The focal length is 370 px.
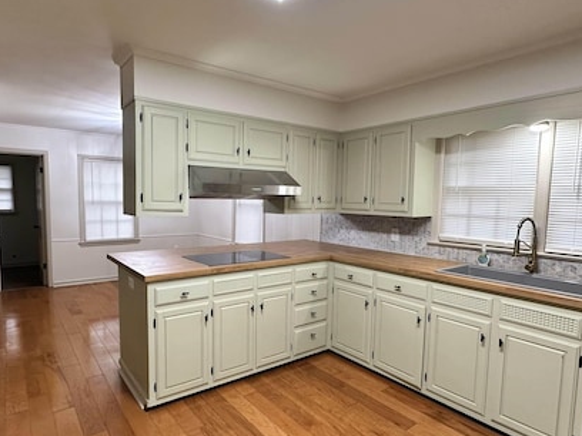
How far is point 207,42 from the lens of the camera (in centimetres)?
252

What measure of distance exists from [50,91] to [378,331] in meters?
3.83

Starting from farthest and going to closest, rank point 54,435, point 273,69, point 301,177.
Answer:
1. point 301,177
2. point 273,69
3. point 54,435

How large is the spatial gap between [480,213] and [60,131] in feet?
18.9

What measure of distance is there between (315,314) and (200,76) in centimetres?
228

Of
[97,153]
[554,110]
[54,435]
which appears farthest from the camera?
[97,153]

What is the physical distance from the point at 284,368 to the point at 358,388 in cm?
65

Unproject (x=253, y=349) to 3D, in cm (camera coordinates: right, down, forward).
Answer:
(-32, 107, 298)

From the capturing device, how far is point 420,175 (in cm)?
339

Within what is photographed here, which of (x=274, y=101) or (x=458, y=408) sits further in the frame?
(x=274, y=101)

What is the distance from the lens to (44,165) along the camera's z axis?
5448 millimetres

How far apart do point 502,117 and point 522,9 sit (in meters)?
0.87

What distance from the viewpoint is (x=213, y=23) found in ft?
7.38

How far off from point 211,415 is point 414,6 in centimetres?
277

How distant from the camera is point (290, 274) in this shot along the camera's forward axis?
10.5 feet

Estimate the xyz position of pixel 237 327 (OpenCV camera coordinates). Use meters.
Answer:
(-0.43, 0.86, 2.87)

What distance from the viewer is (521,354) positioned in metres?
2.30

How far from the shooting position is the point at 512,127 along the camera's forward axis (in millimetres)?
2951

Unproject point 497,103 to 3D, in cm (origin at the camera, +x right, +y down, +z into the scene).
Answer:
(149, -83, 285)

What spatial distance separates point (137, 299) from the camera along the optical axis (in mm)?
2600

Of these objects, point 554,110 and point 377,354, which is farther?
point 377,354

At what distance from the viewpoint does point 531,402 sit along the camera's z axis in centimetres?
226

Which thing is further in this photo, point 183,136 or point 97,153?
point 97,153
